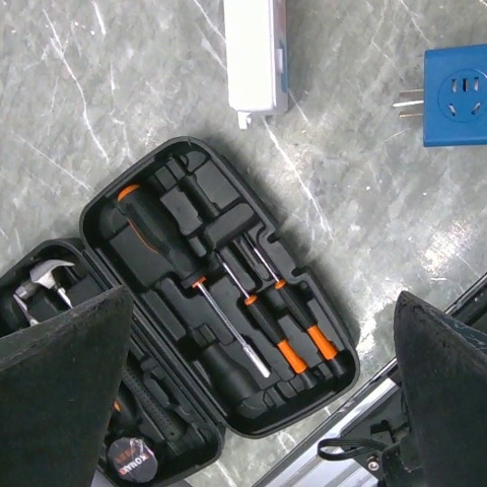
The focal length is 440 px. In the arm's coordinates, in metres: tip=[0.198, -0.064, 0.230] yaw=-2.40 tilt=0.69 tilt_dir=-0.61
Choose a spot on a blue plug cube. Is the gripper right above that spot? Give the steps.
Blue plug cube: pixel (474, 93)
Where the gripper would land: (322, 210)
Offset right in the picture: about 0.096 m
Offset up in the picture: about 0.084 m
Picture right, in the arm's axes = (cos(yaw), sin(yaw)) = (cos(-2.40), sin(-2.40)) = (-0.737, -0.675)
Picture up, in the arm's axes = (-sin(yaw), cos(yaw)) = (0.675, -0.737)
Move = offset right * picture right + offset up * picture up = 0.096 * (-0.737, -0.675) + 0.084 * (0.675, -0.737) = (-0.014, -0.127) m
Target = tip + move = (0.198, -0.064) + (-0.014, -0.127) = (0.184, -0.191) m
Distance to move = sqrt((-0.014)^2 + (-0.127)^2) = 0.128 m
Lined up (within 0.02 m)? 0.128 >= 0.02, so no
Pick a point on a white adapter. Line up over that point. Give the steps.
White adapter: pixel (256, 48)
Where the gripper would land: (322, 210)
Offset right in the picture: about -0.036 m
Offset up in the picture: about 0.110 m
Picture right, in the arm's axes = (cos(yaw), sin(yaw)) = (cos(-2.40), sin(-2.40)) = (-0.737, -0.675)
Picture up, in the arm's axes = (-sin(yaw), cos(yaw)) = (0.675, -0.737)
Move = offset right * picture right + offset up * picture up = -0.036 * (-0.737, -0.675) + 0.110 * (0.675, -0.737) = (0.101, -0.057) m
Target = tip + move = (0.198, -0.064) + (0.101, -0.057) = (0.299, -0.121) m
Distance to move = sqrt(0.101^2 + (-0.057)^2) = 0.116 m
Lined up to begin with (within 0.02 m)? 0.116 >= 0.02, so no
